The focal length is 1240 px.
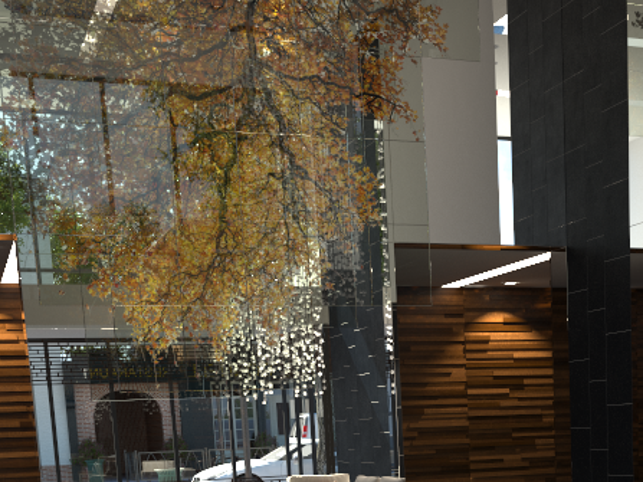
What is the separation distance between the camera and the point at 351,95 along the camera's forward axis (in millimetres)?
9433

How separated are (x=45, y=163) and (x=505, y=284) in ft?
19.7

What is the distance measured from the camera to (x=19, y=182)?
28.6 ft

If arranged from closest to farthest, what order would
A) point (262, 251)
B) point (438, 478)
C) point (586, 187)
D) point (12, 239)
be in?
point (262, 251) < point (12, 239) < point (586, 187) < point (438, 478)

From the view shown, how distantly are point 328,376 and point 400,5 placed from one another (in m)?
2.67

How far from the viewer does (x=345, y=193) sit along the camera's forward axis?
30.6ft

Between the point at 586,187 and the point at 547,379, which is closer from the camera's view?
the point at 586,187

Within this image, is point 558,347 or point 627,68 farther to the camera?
point 558,347

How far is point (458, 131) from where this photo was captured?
10629 millimetres

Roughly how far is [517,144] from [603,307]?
1533 millimetres

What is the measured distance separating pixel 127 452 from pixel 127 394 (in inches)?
16.6

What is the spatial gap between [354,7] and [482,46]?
5.38 feet

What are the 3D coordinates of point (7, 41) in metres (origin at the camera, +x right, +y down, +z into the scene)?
(-1.91, -1.14, 8.85)

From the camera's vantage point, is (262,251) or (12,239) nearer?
(262,251)

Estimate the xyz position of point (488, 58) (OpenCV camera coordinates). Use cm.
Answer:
(135, -140, 1079)

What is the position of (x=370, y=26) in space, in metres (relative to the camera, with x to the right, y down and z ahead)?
(0.37, -1.41, 9.54)

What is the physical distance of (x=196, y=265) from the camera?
8.95 meters

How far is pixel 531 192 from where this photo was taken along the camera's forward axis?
1075cm

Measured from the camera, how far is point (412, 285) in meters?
9.36

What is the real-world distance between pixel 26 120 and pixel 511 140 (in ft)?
12.8

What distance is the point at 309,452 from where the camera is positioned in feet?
32.5

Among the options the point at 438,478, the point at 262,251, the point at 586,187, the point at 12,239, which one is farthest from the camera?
the point at 438,478

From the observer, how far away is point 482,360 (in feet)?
44.5
